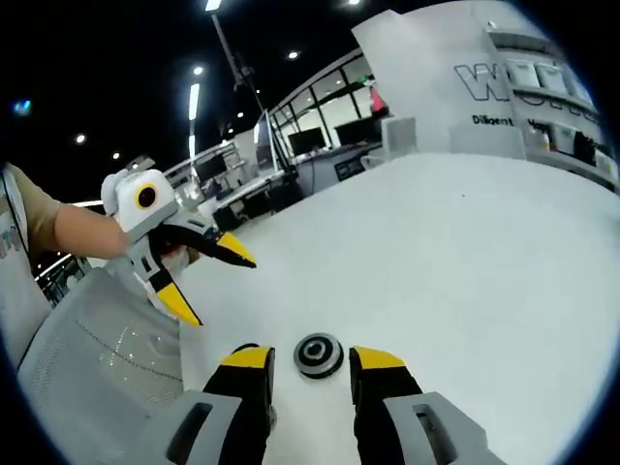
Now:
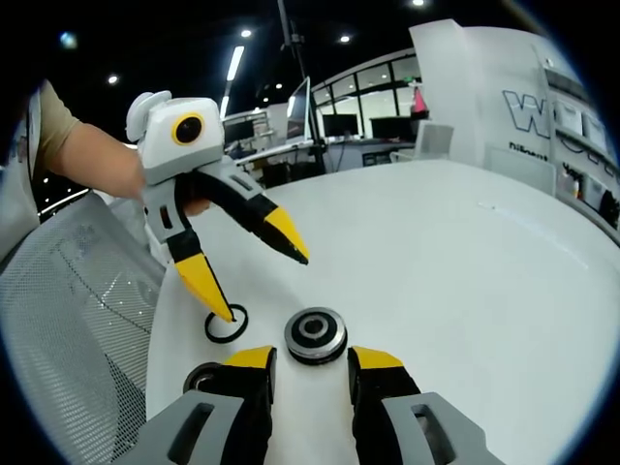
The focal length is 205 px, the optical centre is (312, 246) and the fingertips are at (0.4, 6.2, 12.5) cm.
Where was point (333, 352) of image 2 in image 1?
[333, 365]
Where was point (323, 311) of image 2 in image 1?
[320, 336]
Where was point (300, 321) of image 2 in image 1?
[304, 346]
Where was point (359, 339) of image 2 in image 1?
[358, 341]
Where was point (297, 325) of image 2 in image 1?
[302, 350]
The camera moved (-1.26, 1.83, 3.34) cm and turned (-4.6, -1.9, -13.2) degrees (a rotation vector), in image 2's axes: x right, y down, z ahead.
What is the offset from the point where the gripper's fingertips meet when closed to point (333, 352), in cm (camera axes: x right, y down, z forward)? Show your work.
Same point in image 1: (333, 365)
Lens distortion: too large to triangulate
Estimated depth ≈ 11.9 cm
Right of the camera ≈ 1.3 cm
Down from the camera ≈ 6.8 cm
From the fingertips = (right, down, depth) - fingertips = (1.3, 6.8, 11.9) - (0.4, 6.2, 12.5) = (0.9, 0.6, -0.6) cm
Between the fingers? yes
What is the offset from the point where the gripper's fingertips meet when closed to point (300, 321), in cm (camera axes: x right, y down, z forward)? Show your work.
Same point in image 1: (304, 346)
Lens distortion: too large to triangulate
Estimated depth ≈ 13.9 cm
Right of the camera ≈ -0.8 cm
Down from the camera ≈ 5.3 cm
From the fingertips = (right, down, depth) - fingertips = (-0.8, 5.3, 13.9) - (0.4, 6.2, 12.5) = (-1.2, -0.9, 1.4) cm
Between the fingers? maybe
